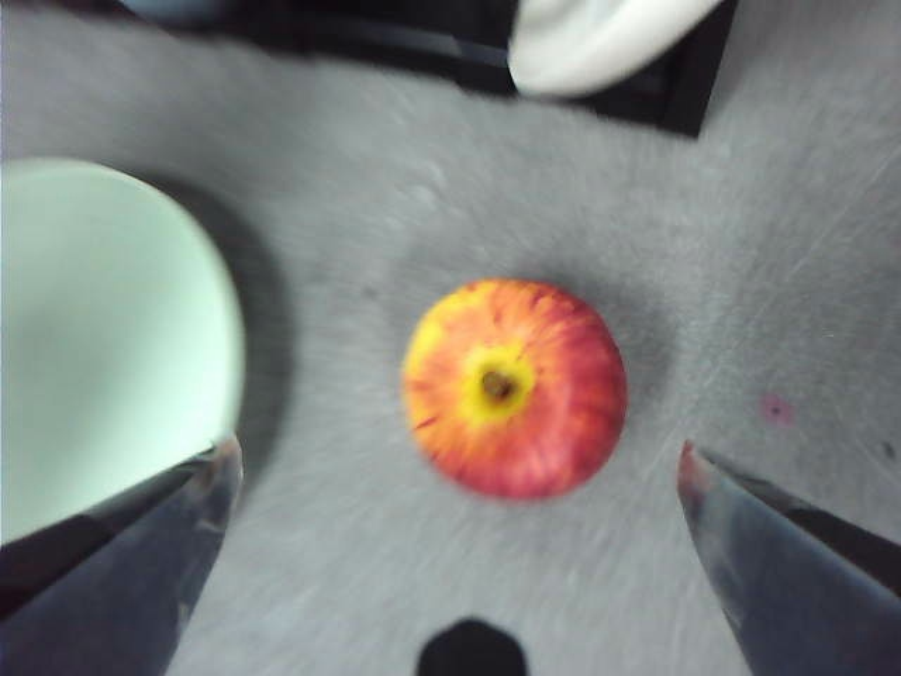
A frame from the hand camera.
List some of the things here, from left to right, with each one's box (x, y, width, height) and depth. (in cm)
1. light green plate: [1, 159, 243, 383], 27.8 cm
2. black tray: [59, 0, 679, 137], 26.3 cm
3. red yellow apple: [403, 279, 223, 220], 18.2 cm
4. white plastic object: [508, 0, 213, 96], 19.7 cm

